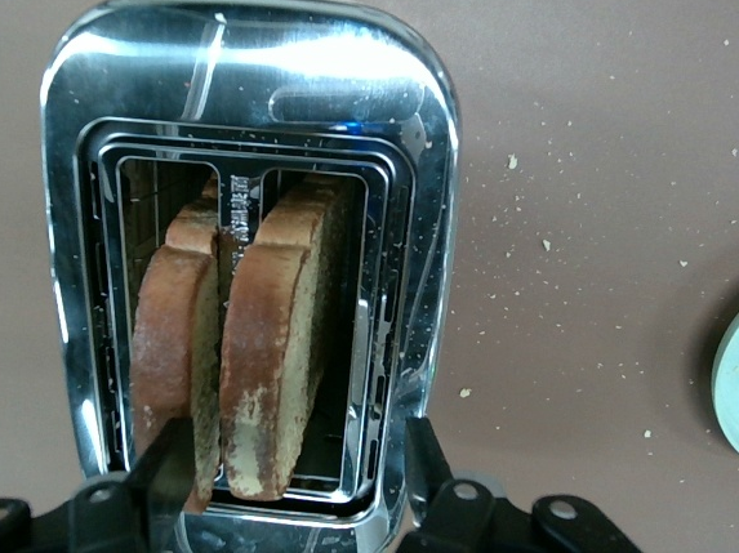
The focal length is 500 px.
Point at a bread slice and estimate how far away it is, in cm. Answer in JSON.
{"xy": [288, 276], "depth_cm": 14.9}
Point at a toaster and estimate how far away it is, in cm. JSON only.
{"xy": [246, 89], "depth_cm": 16.1}
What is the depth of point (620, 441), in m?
0.402
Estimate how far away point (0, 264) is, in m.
0.395
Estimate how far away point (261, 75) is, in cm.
16.0
